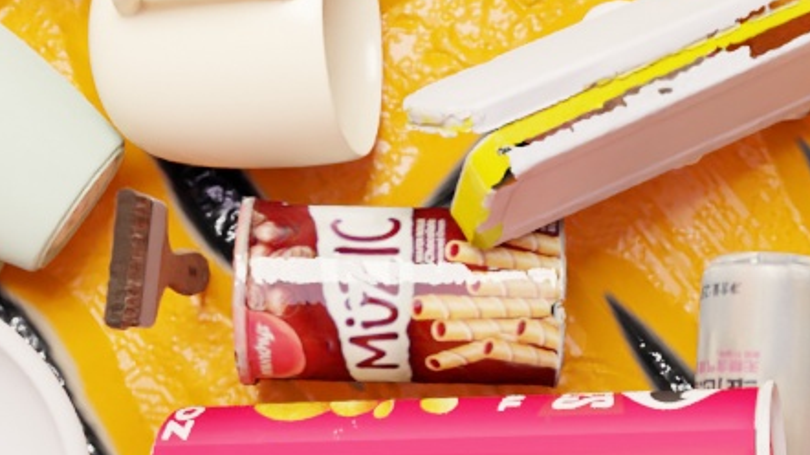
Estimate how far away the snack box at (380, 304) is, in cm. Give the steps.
Edge pixels: (234, 291), (565, 293)
Real size parallel to the image plane ≈ 12.5 cm
Size in the image = √((565 - 234)² + (293 - 291)²) = 331 px
Focal length ≈ 1680 px
Distance = focal length × real size / size in the image = 1680 × 12.5 / 331 = 63.4 cm
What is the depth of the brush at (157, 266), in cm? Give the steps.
Edge pixels: (128, 188), (128, 329)
Real size parallel to the image plane ≈ 5.0 cm
Size in the image = 329 - 188 = 141 px
Distance = focal length × real size / size in the image = 1680 × 5.0 / 141 = 59.6 cm
